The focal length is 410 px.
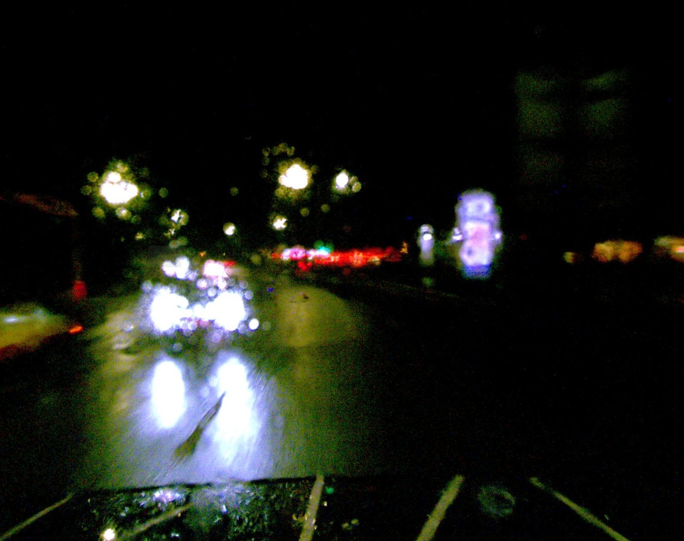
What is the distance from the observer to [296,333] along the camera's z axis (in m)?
10.6

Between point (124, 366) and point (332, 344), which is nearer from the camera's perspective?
point (124, 366)

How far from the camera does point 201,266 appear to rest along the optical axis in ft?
29.4

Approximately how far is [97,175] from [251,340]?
144ft

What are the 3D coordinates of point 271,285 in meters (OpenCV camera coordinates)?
(-5.92, 1.22, 33.27)

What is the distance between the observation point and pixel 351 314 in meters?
13.5

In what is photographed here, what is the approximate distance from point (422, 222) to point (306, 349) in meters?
35.7

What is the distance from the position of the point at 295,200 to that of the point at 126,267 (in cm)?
3884

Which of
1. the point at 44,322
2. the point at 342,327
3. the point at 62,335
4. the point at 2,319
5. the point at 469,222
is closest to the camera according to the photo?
the point at 2,319

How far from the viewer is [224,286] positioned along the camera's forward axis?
1095 cm

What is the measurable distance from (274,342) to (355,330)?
7.00 ft

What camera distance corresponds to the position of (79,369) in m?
7.42

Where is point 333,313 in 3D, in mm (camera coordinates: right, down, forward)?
(-373, 1451, 14208)

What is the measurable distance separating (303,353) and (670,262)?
30.2m

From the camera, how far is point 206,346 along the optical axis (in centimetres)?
887

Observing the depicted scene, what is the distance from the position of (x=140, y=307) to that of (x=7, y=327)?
45.6 ft

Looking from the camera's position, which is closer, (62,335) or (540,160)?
(62,335)

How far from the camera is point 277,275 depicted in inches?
1958

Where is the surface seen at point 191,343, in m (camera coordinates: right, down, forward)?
(-3.29, 1.56, 8.75)

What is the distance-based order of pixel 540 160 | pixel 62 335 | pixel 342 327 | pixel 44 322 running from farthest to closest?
pixel 342 327 > pixel 540 160 > pixel 62 335 > pixel 44 322

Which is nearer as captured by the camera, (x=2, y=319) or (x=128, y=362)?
(x=2, y=319)

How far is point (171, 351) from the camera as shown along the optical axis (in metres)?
8.91

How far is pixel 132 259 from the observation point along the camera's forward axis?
69471 millimetres
